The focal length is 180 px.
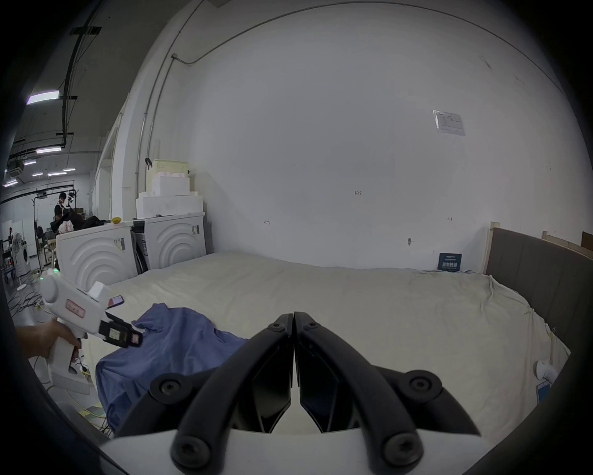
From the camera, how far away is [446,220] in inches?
32.50

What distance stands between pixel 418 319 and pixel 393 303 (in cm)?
13.7

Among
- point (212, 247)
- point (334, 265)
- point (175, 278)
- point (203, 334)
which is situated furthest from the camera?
point (212, 247)

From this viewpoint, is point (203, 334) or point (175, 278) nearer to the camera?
point (203, 334)

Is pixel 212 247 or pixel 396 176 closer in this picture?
pixel 396 176

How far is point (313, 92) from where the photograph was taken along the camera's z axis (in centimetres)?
98.4

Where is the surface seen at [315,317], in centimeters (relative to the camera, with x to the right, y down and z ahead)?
(6.2, 26.6, 55.1)

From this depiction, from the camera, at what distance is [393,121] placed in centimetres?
83.9

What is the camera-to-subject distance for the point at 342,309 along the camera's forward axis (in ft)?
1.949

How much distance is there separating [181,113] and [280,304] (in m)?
2.503

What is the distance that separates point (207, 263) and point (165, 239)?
0.402m

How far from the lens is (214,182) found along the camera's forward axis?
1452 millimetres

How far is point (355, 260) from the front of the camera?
1091mm

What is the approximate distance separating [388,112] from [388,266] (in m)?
0.999

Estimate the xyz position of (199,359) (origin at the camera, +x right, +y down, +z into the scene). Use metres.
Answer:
(-0.246, 0.306, 0.327)

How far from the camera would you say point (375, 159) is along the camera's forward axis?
0.940 meters

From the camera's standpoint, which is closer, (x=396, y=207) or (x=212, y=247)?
(x=396, y=207)

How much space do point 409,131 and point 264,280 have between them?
123.4cm

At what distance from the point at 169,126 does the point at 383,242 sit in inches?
104.60

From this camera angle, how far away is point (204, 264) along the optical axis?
103.7cm

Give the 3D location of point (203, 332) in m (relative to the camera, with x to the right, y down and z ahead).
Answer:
(-0.276, 0.280, 0.425)

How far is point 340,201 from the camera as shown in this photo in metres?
1.070

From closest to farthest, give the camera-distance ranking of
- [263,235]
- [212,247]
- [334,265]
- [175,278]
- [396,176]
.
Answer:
[175,278]
[396,176]
[334,265]
[263,235]
[212,247]
